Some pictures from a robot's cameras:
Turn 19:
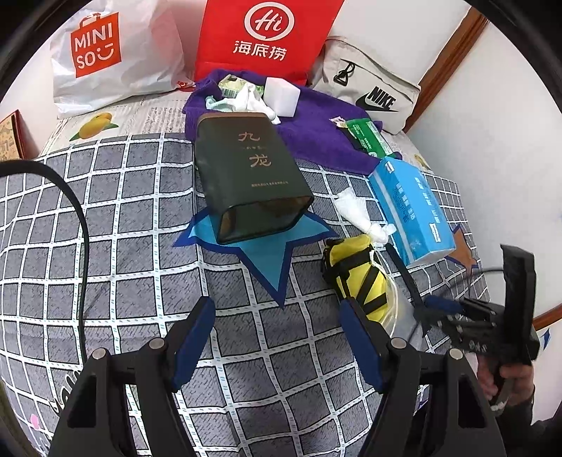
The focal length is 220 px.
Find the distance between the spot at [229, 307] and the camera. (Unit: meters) Its depth is about 0.168 meters.
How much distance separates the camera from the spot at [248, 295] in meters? Approximately 0.178 meters.
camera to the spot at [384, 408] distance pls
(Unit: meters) Its depth is about 0.043 meters.
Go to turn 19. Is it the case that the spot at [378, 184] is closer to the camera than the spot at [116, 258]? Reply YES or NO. NO
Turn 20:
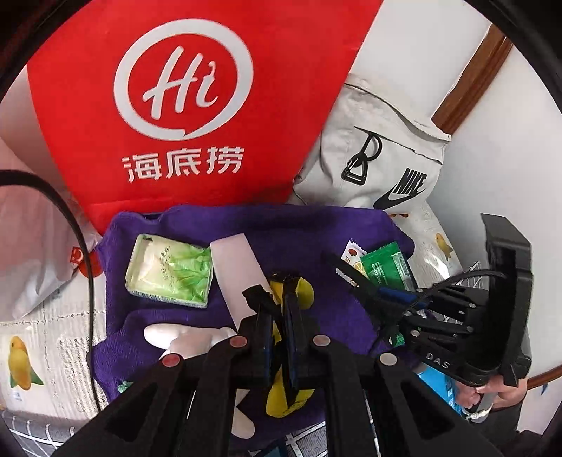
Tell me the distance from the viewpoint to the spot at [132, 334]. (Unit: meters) 0.125 meters or so.
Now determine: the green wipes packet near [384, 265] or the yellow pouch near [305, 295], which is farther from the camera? The green wipes packet sits farther back.
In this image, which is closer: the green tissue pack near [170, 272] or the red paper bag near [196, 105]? The red paper bag is in front.
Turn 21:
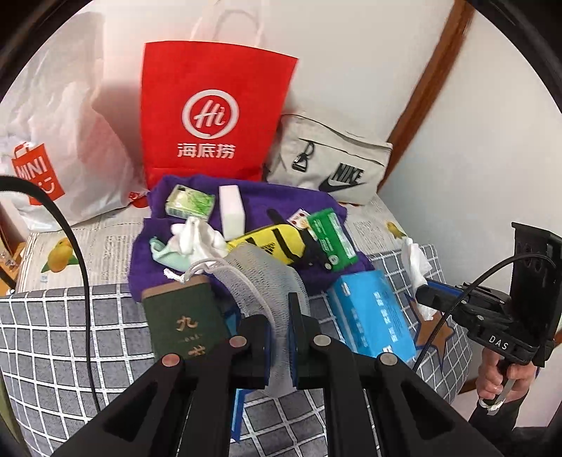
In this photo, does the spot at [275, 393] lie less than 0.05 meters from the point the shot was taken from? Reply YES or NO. NO
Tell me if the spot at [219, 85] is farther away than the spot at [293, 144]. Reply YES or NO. NO
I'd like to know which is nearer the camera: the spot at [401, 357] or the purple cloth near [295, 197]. The spot at [401, 357] is closest.
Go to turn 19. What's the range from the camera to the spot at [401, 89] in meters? It's about 0.385 meters away.
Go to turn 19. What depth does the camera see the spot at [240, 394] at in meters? Roughly 0.133 meters from the viewpoint.
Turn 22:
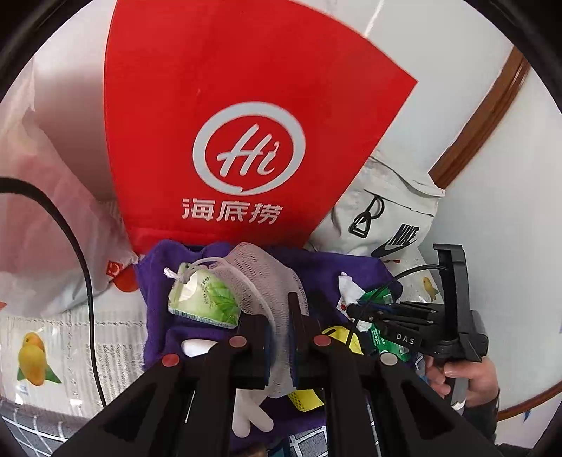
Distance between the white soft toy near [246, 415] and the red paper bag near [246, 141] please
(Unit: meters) Close to 0.215 meters.
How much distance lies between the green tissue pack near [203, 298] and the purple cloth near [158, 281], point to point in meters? About 0.050 meters apart.
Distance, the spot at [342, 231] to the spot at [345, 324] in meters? 0.130 meters or so.
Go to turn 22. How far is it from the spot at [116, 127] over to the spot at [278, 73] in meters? Somewhere around 0.113 meters.
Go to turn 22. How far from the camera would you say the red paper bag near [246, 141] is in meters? The depth is 0.140 meters.
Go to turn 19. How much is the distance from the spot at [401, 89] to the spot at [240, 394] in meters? About 0.675 meters, straight-line.
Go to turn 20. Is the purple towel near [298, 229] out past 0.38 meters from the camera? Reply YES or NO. NO
